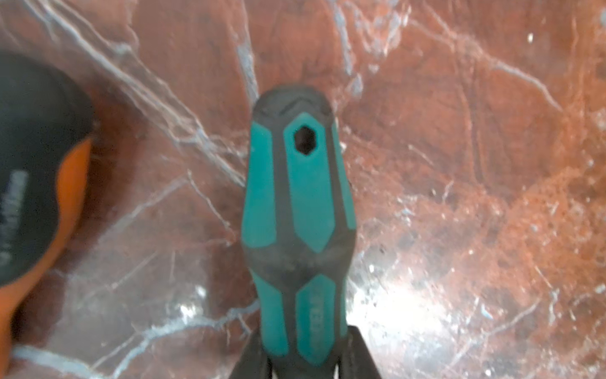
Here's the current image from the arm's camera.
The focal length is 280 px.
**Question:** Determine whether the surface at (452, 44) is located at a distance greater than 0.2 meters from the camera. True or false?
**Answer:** false

